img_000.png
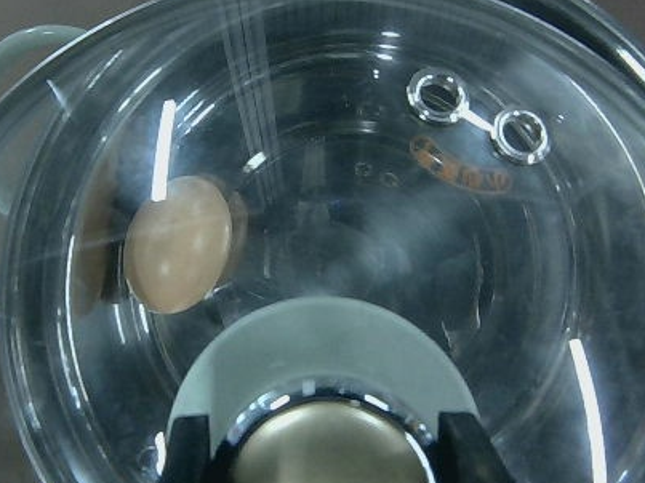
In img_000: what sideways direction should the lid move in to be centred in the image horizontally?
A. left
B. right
B
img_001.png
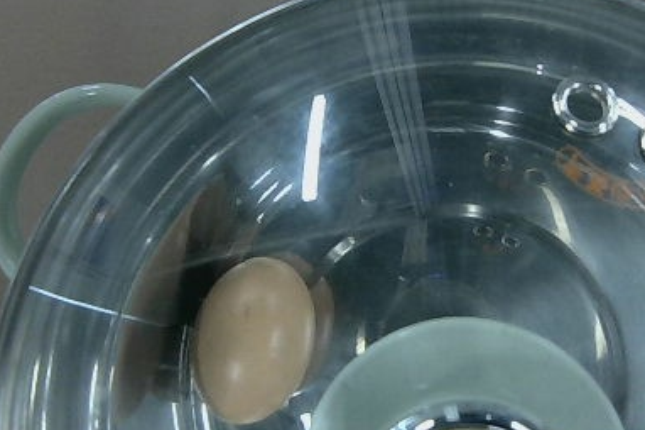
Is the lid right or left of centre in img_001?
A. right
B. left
A
